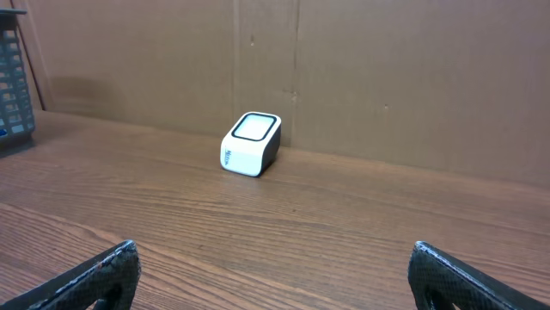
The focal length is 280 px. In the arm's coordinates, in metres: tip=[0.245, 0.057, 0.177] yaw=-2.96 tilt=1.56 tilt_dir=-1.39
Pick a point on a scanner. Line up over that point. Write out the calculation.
Scanner: at (250, 144)
Where the gripper would land: below the image
Error right in the image ≈ -0.038 m
Error up in the image ≈ 0.408 m
Image right, in the arm's axes = (cos(yaw), sin(yaw)) = (cos(-2.96), sin(-2.96)) = (-0.984, -0.181)
Image up, in the arm's axes = (-sin(yaw), cos(yaw)) = (0.181, -0.984)
Move = error right × image right + error up × image up = -0.038 × (-0.984, -0.181) + 0.408 × (0.181, -0.984) = (0.111, -0.395) m
Goal = tip + move = (0.245, 0.057) + (0.111, -0.395) = (0.356, -0.338) m
Length of the move = √(0.111² + (-0.395)²) = 0.410 m
Lined up before the move (within 0.02 m)? 0.410 ≥ 0.02, so no
